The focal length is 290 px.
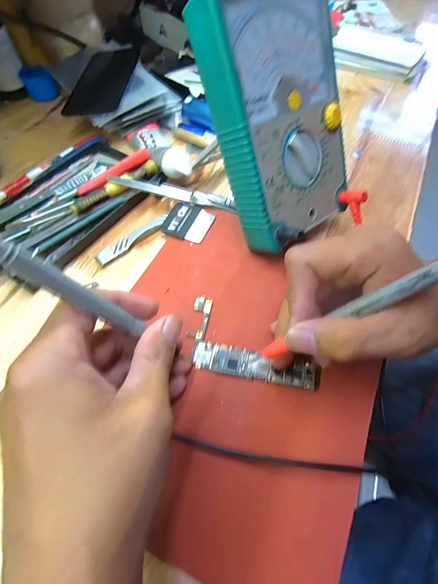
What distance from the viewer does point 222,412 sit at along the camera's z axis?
19.1 cm

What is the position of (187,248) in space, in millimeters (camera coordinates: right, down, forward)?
(-28, -39, 261)

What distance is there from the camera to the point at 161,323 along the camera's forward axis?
0.548 ft

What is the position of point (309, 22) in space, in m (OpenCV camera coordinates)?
(0.063, -0.188, 0.205)

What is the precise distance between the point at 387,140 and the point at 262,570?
0.431m

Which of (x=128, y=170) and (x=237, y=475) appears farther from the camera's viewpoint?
(x=128, y=170)

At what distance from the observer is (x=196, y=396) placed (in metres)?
0.195

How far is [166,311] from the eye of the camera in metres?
0.228

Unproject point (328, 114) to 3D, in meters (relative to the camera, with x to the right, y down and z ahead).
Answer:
(0.084, -0.136, 0.225)

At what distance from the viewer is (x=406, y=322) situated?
150 mm

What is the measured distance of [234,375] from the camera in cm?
20.2

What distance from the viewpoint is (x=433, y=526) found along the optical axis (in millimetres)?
303

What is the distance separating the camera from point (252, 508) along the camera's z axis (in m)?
0.166

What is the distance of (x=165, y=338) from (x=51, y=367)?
5.9 cm

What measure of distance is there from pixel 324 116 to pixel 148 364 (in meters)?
0.222

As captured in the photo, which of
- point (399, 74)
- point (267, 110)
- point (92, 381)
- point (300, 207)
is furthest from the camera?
point (399, 74)

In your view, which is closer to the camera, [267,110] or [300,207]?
[267,110]

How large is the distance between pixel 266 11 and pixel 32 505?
0.922 ft

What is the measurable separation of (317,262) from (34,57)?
0.506 meters

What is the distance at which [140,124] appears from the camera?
34.7cm

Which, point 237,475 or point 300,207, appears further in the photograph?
point 300,207

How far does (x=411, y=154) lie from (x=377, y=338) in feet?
1.044

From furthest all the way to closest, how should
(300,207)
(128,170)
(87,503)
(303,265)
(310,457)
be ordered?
(128,170) → (300,207) → (310,457) → (303,265) → (87,503)
